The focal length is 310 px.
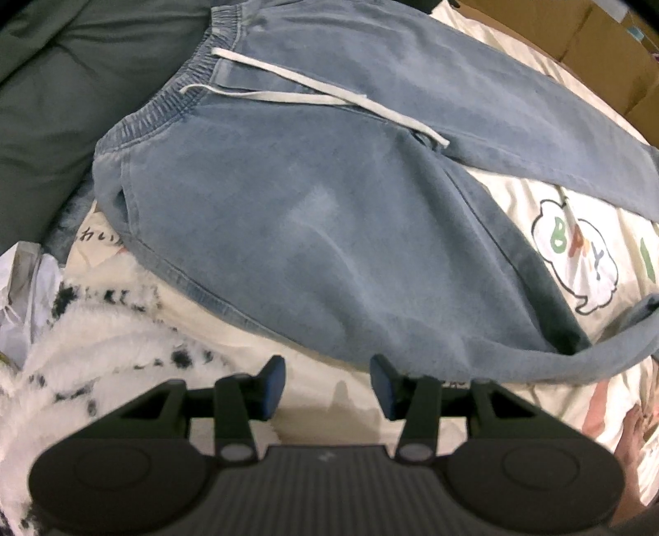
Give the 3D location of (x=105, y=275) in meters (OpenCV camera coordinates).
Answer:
(-0.205, -0.006, 0.228)

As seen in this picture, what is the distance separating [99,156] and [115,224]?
9.0cm

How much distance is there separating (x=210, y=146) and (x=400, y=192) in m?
0.191

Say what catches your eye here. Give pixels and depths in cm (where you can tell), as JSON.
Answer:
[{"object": "white drawstring", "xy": [296, 98], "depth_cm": 27.4}, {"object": "blue trousers", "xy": [313, 231], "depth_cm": 25.1}, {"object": "dark green quilt", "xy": [61, 103]}]

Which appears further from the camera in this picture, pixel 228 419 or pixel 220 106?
pixel 220 106

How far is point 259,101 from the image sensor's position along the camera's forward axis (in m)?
0.280

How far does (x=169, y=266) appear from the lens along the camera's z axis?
0.241 meters

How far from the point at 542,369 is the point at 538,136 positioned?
0.273 meters

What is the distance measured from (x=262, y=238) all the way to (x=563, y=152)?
38.2 cm

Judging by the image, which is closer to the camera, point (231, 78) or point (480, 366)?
point (480, 366)

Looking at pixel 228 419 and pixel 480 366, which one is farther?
pixel 480 366

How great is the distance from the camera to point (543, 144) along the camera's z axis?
0.909 feet

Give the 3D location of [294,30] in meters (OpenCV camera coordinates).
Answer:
(-0.042, -0.315, 0.286)

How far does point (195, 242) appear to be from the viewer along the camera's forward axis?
24.9cm

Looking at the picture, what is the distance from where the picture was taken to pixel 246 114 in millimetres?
278

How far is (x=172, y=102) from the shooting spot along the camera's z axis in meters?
0.271

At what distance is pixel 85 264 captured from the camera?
23.6cm

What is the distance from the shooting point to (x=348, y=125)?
270mm
